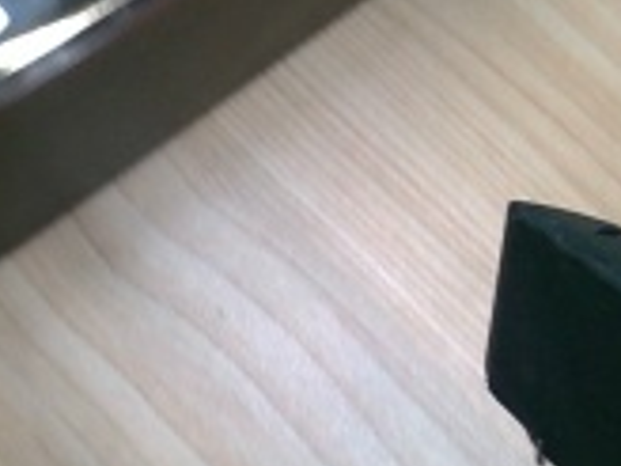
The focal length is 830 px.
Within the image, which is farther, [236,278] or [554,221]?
[236,278]

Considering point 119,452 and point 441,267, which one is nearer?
point 119,452

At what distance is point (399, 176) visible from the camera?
0.208 metres

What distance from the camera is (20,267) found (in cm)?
16.5

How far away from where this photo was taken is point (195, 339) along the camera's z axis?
6.80 inches

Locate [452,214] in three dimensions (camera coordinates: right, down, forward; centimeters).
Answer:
(3.2, -0.5, 20.9)

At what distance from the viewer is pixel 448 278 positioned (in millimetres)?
201

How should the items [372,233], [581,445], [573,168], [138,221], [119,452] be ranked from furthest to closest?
[573,168] → [372,233] → [138,221] → [119,452] → [581,445]

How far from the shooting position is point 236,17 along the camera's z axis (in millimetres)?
161

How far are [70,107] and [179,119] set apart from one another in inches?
2.12

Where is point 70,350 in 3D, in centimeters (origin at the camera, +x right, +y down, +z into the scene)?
(-4.9, 2.4, 16.2)

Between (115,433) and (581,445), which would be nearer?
(581,445)

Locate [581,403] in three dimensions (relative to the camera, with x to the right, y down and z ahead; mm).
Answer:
(25, 16, 89)

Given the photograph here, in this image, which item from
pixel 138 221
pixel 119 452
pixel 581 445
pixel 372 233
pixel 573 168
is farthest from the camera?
pixel 573 168

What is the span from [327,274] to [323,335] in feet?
0.047

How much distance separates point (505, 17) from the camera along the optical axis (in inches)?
9.55

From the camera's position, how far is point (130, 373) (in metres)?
0.165

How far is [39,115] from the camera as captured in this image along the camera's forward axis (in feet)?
0.410

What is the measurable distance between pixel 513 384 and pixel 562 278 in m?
0.016

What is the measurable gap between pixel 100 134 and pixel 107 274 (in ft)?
0.111

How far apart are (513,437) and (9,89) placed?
13.1 centimetres

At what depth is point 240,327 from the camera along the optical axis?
178 millimetres

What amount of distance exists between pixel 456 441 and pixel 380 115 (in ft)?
0.259
